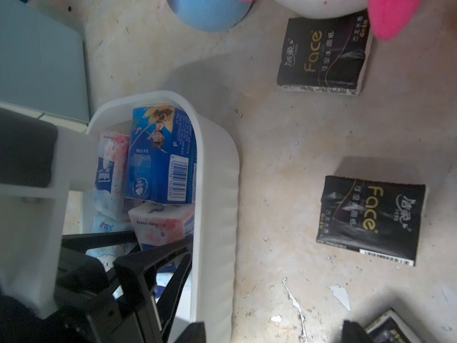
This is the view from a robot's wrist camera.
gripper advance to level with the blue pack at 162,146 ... 12.1 centimeters
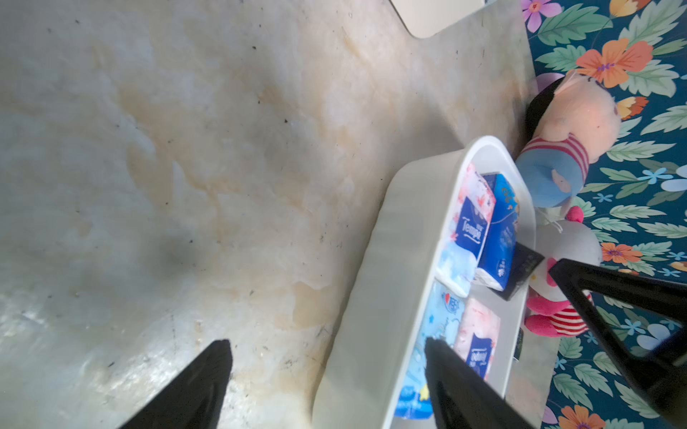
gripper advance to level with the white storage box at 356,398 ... 1.3 centimeters
